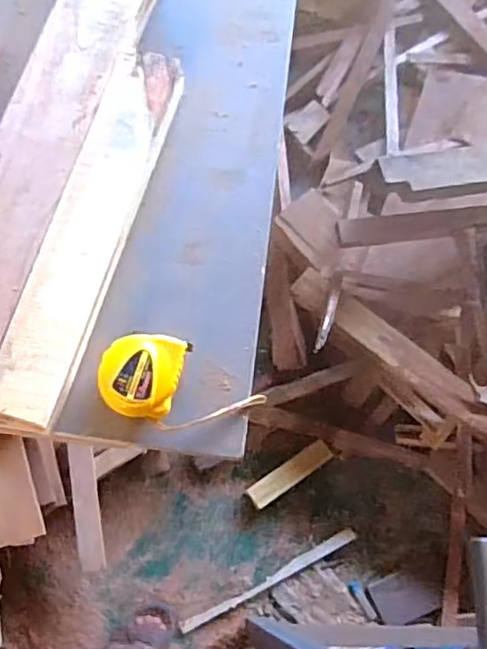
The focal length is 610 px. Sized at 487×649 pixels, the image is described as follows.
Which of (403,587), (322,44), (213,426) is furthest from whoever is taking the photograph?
(322,44)

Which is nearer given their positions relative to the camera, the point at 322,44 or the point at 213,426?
the point at 213,426

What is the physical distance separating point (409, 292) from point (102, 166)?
1.000m

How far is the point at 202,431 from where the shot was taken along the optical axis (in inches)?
23.96

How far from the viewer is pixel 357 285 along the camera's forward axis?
1502 millimetres

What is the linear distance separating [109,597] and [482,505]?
2.908 feet

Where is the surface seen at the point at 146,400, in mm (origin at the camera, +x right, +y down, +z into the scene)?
(-93, 74, 574)

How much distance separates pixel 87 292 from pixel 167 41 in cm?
35.4

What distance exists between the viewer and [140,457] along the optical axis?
1.369 m

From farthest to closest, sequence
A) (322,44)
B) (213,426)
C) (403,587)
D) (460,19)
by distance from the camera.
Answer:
1. (460,19)
2. (322,44)
3. (403,587)
4. (213,426)

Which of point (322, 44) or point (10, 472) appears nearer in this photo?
point (10, 472)

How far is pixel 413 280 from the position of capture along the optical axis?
4.865ft

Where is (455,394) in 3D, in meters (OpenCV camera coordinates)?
(0.458, 0.158, 1.368)

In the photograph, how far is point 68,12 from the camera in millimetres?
717

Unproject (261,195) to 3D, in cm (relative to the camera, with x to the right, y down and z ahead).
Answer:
(1.8, -14.1, 70.8)

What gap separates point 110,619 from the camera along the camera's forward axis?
127.4 centimetres

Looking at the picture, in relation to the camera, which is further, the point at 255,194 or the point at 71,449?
the point at 71,449

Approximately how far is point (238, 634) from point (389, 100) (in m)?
1.419

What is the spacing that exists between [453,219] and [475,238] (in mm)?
66

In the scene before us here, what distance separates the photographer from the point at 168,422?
60.0 cm

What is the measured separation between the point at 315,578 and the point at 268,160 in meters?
1.004

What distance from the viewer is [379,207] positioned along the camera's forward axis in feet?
5.222

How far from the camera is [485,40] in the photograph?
199.4 centimetres
